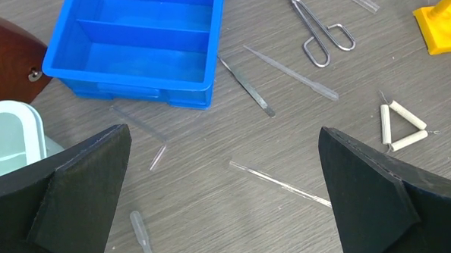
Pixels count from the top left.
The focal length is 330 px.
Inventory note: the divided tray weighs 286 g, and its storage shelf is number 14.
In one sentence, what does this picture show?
It shows a gripper's view of a tabletop with small lab-style tools and clear tubes spread around an open plastic tray.
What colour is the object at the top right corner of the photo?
Yellow
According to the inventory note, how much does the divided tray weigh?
286 g
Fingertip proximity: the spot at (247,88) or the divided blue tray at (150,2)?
The spot at (247,88)
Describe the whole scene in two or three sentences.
A gripper's two dark fingers reach in from the sides over a grey wood-grain surface. Scattered on it are scissors, a slim metal tool, several thin clear items and some small white cylinders with thin metal ends. A blue divided tray sits at the top left, near a pale green container and a reddish-brown object.
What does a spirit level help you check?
It helps you check whether a surface is truly horizontal or vertical.
